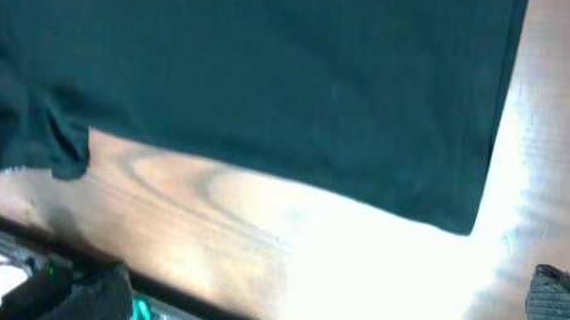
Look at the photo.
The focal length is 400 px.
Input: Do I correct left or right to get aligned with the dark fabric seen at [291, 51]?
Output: left
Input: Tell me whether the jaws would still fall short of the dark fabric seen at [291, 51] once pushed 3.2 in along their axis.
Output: yes
